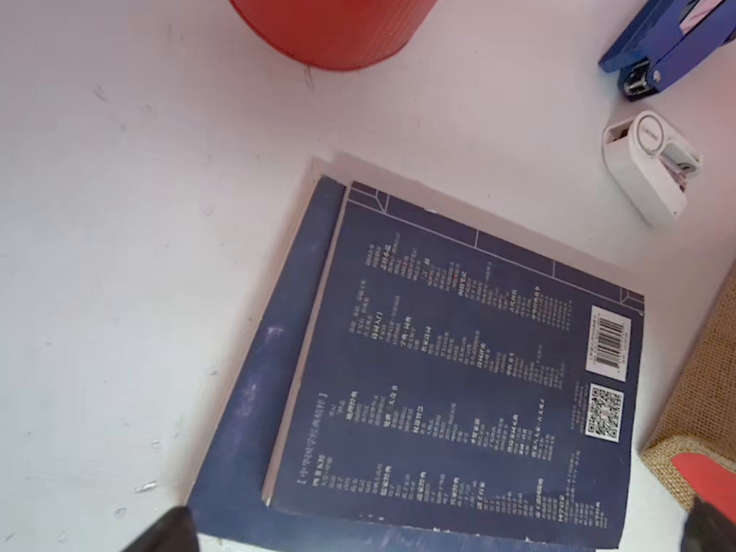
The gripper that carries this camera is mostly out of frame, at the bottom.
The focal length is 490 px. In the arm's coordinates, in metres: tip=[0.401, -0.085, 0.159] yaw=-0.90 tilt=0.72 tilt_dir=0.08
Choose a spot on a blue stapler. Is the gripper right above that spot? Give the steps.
Blue stapler: pixel (687, 9)
Spot straight below the gripper: (306, 418)
Gap right in the picture: about 0.234 m
Gap up in the picture: about 0.224 m
Picture right, in the arm's axes = (cos(yaw), sin(yaw)) = (cos(-0.90), sin(-0.90)) = (0.622, -0.783)
Picture up, in the arm's axes = (-sin(yaw), cos(yaw)) = (0.783, 0.622)
Move = gap right * picture right + gap up * picture up = 0.234 * (0.622, -0.783) + 0.224 * (0.783, 0.622) = (0.321, -0.044) m
New position = tip + move = (0.401, -0.085) + (0.321, -0.044) = (0.722, -0.129) m
Length of the move = sqrt(0.321^2 + (-0.044)^2) = 0.324 m
Lined up (within 0.02 m)? 0.324 >= 0.02, so no
